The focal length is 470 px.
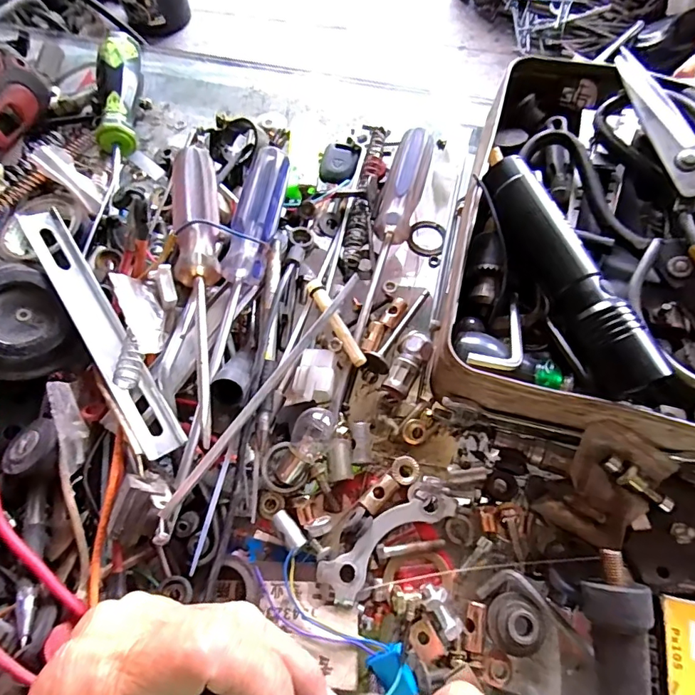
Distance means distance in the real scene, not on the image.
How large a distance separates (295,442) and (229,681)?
0.419ft

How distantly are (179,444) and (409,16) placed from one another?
2.459 meters

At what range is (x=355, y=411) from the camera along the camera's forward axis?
0.286 meters

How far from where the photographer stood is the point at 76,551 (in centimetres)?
23.8

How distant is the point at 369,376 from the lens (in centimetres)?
28.6

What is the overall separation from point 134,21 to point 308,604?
2.562 m

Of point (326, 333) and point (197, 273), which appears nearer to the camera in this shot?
point (197, 273)

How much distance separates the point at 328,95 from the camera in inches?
15.70

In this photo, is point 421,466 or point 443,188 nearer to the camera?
point 421,466

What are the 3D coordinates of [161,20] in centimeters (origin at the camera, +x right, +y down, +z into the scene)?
(-79.9, -140.4, 202.1)

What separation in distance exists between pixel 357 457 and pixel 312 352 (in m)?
0.069

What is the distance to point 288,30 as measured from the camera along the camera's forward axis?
6.781 feet

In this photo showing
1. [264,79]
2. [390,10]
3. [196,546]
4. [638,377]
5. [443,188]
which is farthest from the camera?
[390,10]

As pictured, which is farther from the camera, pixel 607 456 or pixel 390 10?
pixel 390 10

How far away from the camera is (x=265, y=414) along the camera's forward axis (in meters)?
0.265

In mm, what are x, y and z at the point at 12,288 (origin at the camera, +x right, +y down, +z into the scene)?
(-184, -32, 258)

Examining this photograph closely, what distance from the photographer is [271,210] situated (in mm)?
296

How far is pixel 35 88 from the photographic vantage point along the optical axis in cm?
35.3

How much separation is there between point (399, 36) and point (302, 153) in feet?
6.916

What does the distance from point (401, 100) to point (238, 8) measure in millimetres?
2274

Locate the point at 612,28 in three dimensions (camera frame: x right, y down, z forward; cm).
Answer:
(102.4, -123.3, 181.8)

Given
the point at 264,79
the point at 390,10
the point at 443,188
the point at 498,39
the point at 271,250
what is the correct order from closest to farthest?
the point at 271,250
the point at 443,188
the point at 264,79
the point at 498,39
the point at 390,10

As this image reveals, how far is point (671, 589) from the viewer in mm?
228
